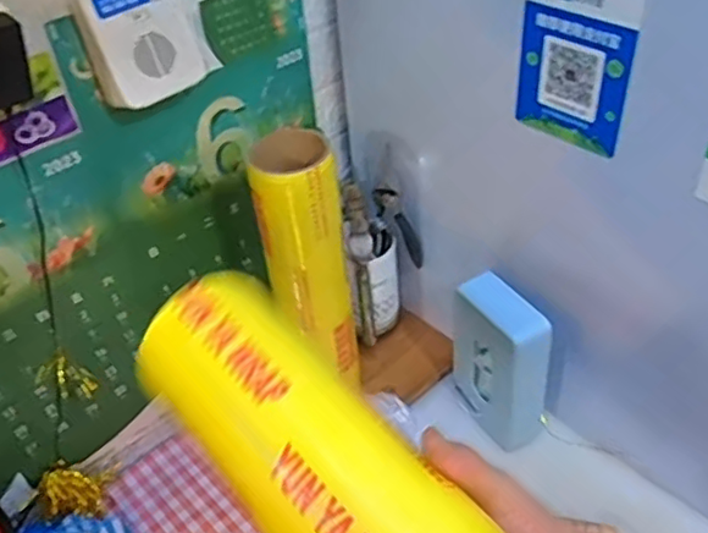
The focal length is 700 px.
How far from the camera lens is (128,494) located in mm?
893

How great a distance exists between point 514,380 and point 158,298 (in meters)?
0.441

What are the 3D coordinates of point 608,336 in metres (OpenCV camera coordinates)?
(0.274, 0.076, 0.757)

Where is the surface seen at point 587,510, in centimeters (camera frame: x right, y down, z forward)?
(27.5, 28.7, 82.8)

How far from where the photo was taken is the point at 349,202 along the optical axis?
3.099 ft

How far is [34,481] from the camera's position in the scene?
84.0cm

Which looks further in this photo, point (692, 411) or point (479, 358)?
point (479, 358)

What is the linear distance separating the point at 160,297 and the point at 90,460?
8.71 inches

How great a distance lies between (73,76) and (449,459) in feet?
1.739

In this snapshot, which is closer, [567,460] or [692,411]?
[692,411]

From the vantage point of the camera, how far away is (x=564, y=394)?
839mm

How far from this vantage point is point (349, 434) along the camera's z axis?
358 mm

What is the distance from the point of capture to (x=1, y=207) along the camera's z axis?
677 mm

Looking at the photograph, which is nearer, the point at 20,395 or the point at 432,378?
the point at 20,395

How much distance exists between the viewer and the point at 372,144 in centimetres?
93.1

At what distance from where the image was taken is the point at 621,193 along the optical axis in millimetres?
647

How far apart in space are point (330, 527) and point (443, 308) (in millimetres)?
651

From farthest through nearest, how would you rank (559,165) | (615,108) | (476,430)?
1. (476,430)
2. (559,165)
3. (615,108)

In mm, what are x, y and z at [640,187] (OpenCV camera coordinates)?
(255, -70, 627)

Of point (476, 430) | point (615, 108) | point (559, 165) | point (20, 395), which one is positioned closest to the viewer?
point (615, 108)

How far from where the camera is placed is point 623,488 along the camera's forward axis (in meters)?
0.815

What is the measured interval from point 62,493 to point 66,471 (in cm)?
2.6

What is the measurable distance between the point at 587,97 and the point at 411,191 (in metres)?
0.299
